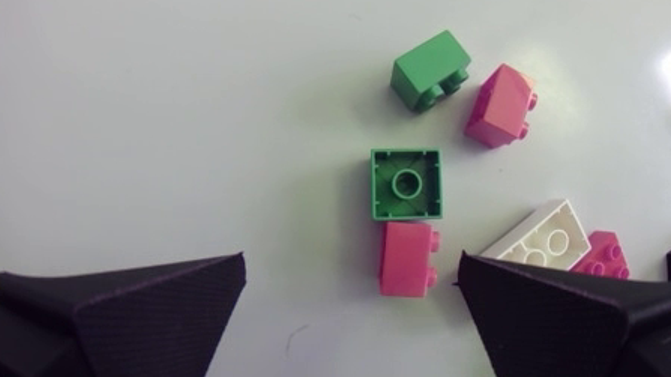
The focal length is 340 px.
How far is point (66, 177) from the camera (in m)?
0.18
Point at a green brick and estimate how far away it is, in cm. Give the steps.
Position in the image: (406, 168)
Opposite edges: (371, 184), (440, 184)
Apparent size = 440 - 371 = 69 px
Physical size ≈ 3.1 cm
Depth = focal length * physical size / apparent size = 340 * 3.1 / 69 = 15.3 cm
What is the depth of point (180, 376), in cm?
6.4
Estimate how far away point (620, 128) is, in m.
0.16
